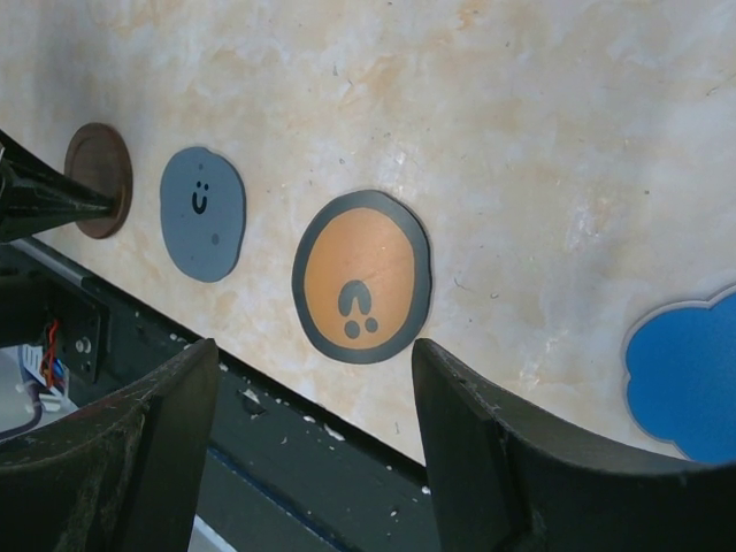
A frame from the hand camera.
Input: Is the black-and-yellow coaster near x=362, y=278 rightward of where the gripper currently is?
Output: yes
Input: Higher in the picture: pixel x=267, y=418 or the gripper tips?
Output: the gripper tips
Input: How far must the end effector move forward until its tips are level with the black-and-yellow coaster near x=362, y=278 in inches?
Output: ~3.3 in
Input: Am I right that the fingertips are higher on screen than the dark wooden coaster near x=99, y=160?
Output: no
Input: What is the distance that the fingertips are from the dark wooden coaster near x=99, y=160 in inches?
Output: ~12.2 in
